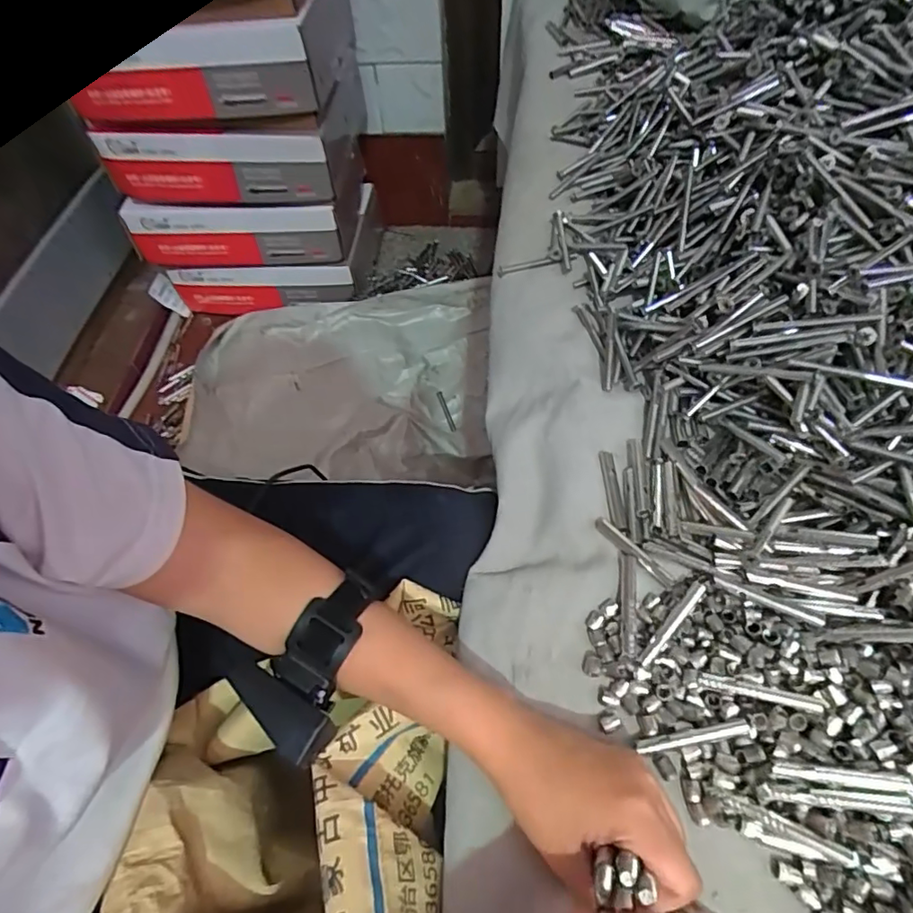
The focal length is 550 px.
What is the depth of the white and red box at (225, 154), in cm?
92.9
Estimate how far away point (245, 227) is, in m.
0.975
